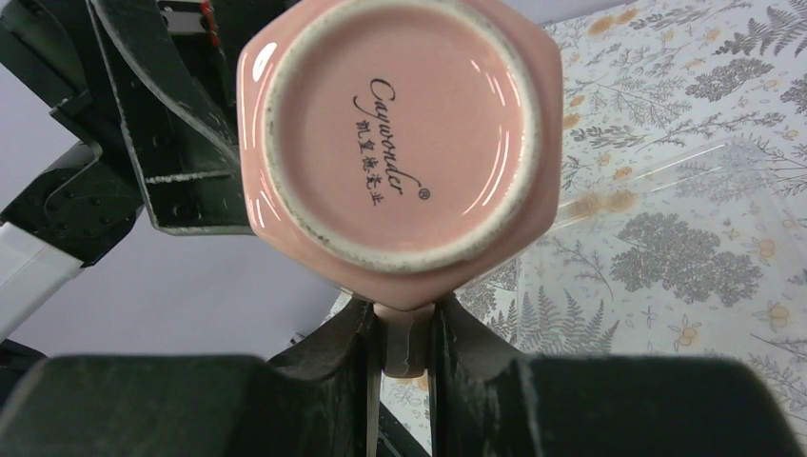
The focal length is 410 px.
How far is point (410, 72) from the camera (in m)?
0.09
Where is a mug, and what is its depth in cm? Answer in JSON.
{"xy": [402, 90], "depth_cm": 8.5}
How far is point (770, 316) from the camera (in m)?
0.31
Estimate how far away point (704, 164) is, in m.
0.41
